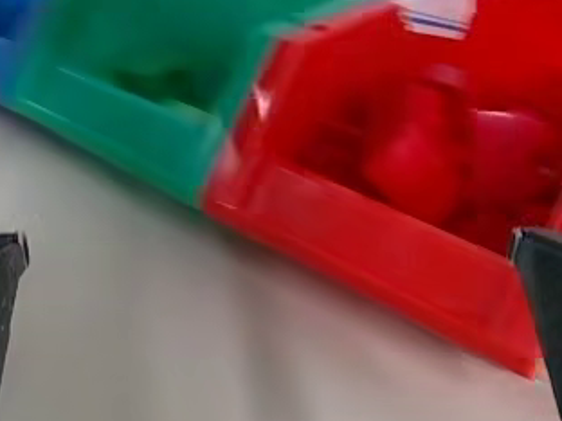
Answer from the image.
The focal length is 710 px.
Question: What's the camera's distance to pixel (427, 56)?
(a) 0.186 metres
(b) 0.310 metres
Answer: (b)

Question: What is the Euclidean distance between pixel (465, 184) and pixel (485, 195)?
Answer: 0.008 metres

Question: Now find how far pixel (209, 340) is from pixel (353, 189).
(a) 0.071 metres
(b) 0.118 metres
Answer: (a)

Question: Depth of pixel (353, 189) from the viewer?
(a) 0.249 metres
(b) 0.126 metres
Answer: (a)

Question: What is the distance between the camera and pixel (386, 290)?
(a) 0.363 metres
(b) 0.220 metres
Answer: (b)

